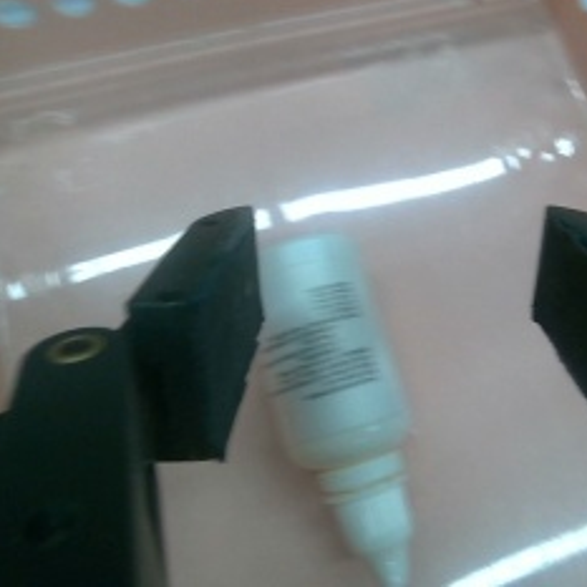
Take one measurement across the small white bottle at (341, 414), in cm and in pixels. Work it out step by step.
Physical size ≈ 3.2 cm
Endpoints: (282, 433), (405, 395)
Size in pixels = √((405 − 282)² + (433 − 395)²) = 129 px
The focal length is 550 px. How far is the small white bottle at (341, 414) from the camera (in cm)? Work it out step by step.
Depth = focal length × physical size / size in pixels = 550 × 3.2 / 129 = 13.6 cm
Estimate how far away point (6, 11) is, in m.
0.14
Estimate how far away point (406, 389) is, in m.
0.15
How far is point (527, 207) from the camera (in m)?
0.17
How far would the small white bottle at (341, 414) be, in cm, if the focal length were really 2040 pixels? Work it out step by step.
Depth = focal length × physical size / size in pixels = 2040 × 3.2 / 129 = 50.6 cm
